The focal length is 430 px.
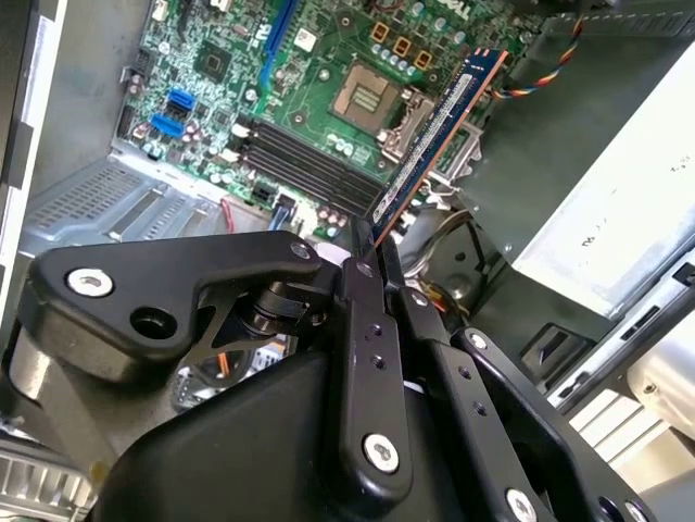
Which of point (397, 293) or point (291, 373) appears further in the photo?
point (397, 293)

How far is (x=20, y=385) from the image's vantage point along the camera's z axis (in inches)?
2.81

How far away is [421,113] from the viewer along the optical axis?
327 mm

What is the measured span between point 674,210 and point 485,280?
0.201 m

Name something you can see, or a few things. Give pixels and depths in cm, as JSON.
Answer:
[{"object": "ram", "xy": [434, 137], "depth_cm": 14.7}, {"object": "motherboard", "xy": [217, 64], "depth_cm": 31.0}]

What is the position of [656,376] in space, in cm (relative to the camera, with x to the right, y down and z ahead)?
(33.4, 12.6, 45.8)

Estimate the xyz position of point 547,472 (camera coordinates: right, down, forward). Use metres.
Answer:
(0.041, 0.044, 0.087)

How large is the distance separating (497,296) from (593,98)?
20.7 cm

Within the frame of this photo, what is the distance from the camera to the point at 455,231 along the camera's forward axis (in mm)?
387

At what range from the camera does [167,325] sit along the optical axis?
0.070 m

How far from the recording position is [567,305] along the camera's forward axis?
0.305 metres

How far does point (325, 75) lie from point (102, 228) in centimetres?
18.5

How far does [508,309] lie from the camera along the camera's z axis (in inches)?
14.69

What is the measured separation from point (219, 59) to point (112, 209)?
131 mm

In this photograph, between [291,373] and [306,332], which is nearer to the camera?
[291,373]

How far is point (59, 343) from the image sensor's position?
0.207 feet

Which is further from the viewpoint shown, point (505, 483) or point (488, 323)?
point (488, 323)

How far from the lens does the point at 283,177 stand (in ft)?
1.142
